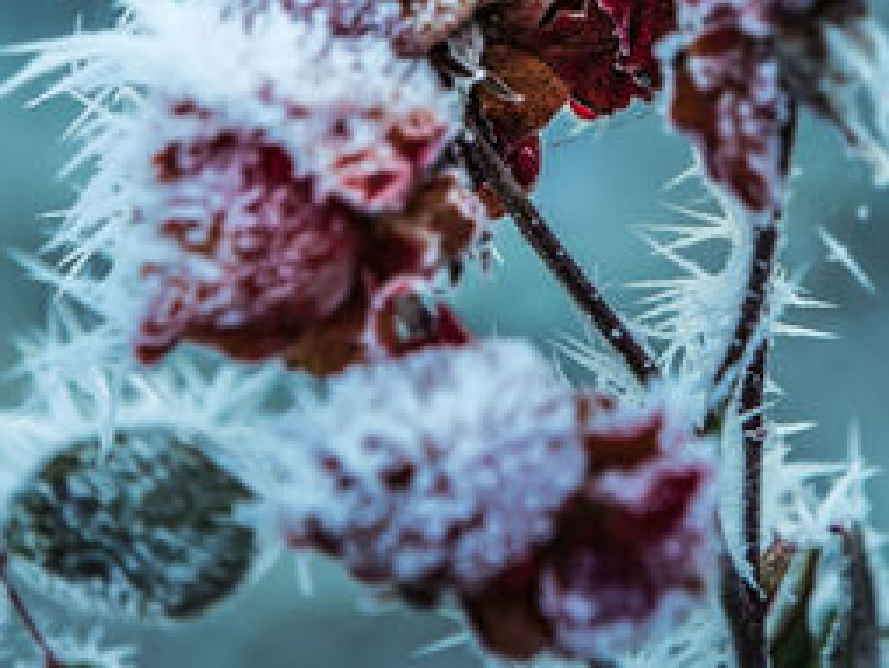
Compute the depth of the plant stem near <750, 421> in camera coordinates. No need to be exact.
Answer:
311 millimetres
